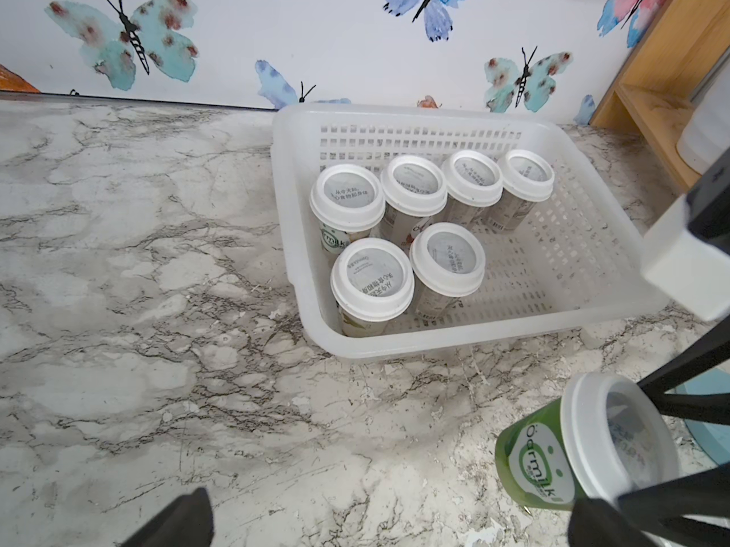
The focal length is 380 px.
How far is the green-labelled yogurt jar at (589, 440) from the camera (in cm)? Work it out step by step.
Physical size: about 9.1 cm
Edge pixels: (499, 476), (659, 413)
Size in the image = sqrt((659 - 499)^2 + (476 - 413)^2) = 172 px
Depth = focal length * physical size / size in the image = 380 * 9.1 / 172 = 20.1 cm
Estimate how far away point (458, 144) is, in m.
0.459
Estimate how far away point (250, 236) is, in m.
0.416
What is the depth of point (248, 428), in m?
0.316
